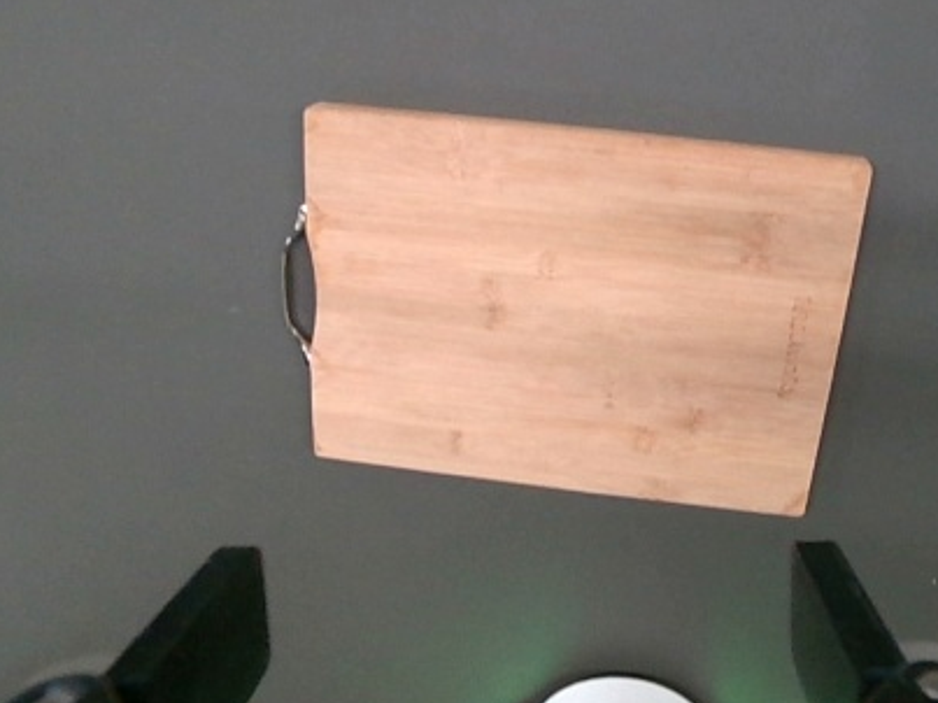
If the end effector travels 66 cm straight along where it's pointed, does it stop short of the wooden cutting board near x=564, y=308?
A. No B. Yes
A
